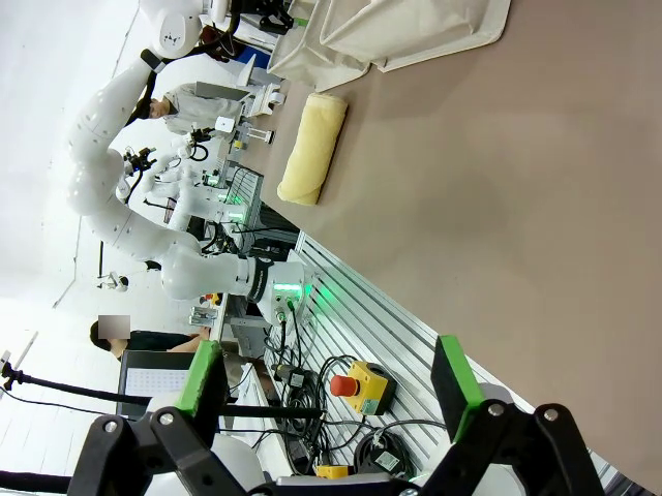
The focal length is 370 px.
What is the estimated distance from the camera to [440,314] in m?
0.374

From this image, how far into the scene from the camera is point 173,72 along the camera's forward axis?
4.496 m

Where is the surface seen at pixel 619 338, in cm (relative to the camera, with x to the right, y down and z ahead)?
(19.7, 5.7, 20.2)

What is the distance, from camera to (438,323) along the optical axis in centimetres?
37.3

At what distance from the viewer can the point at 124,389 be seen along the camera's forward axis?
1.070 m

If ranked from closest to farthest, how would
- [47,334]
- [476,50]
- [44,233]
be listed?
1. [476,50]
2. [47,334]
3. [44,233]

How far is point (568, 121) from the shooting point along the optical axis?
10.36 inches

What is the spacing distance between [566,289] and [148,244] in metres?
0.854

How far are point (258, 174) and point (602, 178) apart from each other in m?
1.992

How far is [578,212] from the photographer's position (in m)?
0.249

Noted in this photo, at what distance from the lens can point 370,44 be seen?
1.523 feet

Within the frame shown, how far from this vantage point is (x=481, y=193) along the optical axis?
34.9cm

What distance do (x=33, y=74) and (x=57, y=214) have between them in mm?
2014

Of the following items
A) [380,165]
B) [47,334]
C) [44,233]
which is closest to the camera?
[380,165]

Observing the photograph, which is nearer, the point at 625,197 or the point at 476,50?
the point at 625,197

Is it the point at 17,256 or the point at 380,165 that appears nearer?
the point at 380,165

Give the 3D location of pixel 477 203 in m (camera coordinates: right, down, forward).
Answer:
(0.144, -0.051, 0.353)

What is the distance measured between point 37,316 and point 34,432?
6.774 feet

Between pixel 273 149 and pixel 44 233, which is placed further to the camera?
pixel 44 233

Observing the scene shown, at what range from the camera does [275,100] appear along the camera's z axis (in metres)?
1.957

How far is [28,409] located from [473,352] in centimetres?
403.1

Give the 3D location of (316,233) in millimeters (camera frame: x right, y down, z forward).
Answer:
(-28, -41, 694)

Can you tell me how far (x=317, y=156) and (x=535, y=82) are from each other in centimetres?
43.1
